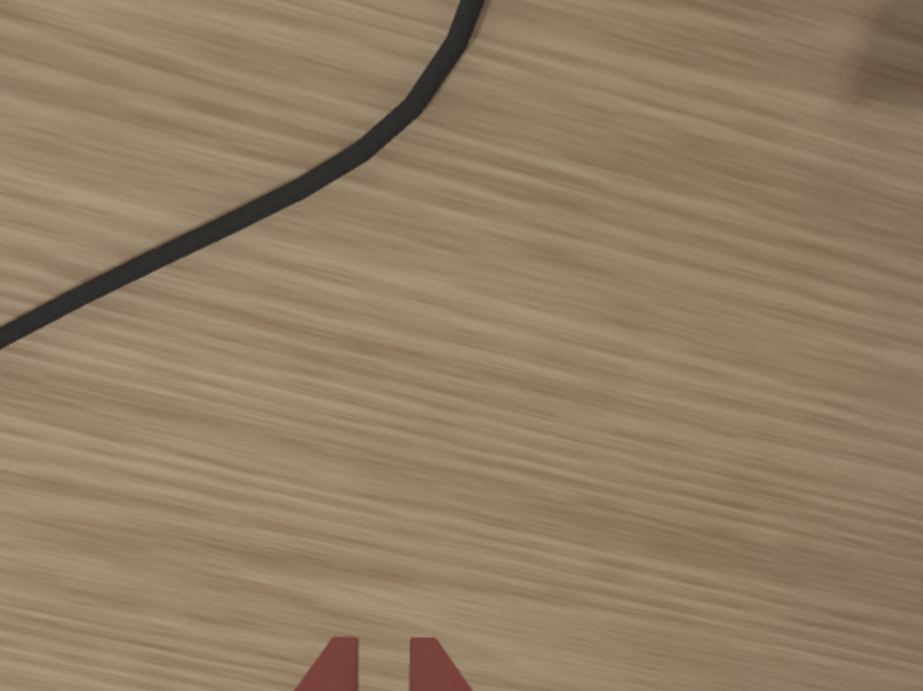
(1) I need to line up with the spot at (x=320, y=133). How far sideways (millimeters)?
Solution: Left: 13 mm.
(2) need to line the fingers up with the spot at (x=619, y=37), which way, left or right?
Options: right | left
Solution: right
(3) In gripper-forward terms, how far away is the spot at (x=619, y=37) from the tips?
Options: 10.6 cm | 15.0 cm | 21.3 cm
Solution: 10.6 cm
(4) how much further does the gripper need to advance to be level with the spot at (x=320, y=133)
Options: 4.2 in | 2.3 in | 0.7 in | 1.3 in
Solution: 4.2 in
